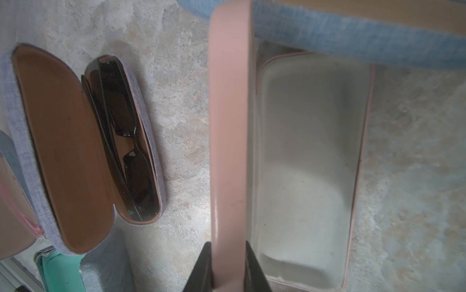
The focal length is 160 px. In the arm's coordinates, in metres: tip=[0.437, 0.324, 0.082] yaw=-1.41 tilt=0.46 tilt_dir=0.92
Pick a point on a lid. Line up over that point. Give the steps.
Lid: at (75, 195)
Where the gripper would land: (249, 200)
Gap right in the picture ≈ -0.136 m
Gap up in the picture ≈ 0.010 m
Picture right, in the arm's axes = (cos(yaw), sin(yaw)) = (cos(-1.41), sin(-1.41)) = (0.160, -0.987)
Picture up, in the arm's axes = (-sin(yaw), cos(yaw)) = (0.987, 0.160)
Move = gap right * picture right + gap up * picture up = -0.136 * (0.160, -0.987) + 0.010 * (0.987, 0.160) = (-0.012, 0.136) m
New position = tip + move = (0.437, 0.324) + (-0.012, 0.136) = (0.425, 0.460) m
Distance to move = sqrt((-0.012)^2 + 0.136^2) = 0.137 m
Lined up to begin with (within 0.02 m)? 0.137 >= 0.02, so no
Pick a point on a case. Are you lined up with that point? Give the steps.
Case: at (288, 114)
Where the gripper would land: (249, 200)
Gap right in the picture ≈ 0.031 m
Gap up in the picture ≈ 0.073 m
Picture right, in the arm's axes = (cos(yaw), sin(yaw)) = (cos(-1.41), sin(-1.41)) = (0.160, -0.987)
Picture up, in the arm's axes = (-sin(yaw), cos(yaw)) = (0.987, 0.160)
Move = gap right * picture right + gap up * picture up = 0.031 * (0.160, -0.987) + 0.073 * (0.987, 0.160) = (0.077, -0.019) m
New position = tip + move = (0.437, 0.324) + (0.077, -0.019) = (0.514, 0.305) m
Distance to move = sqrt(0.077^2 + (-0.019)^2) = 0.079 m
Lined up (within 0.02 m)? 0.079 >= 0.02, so no
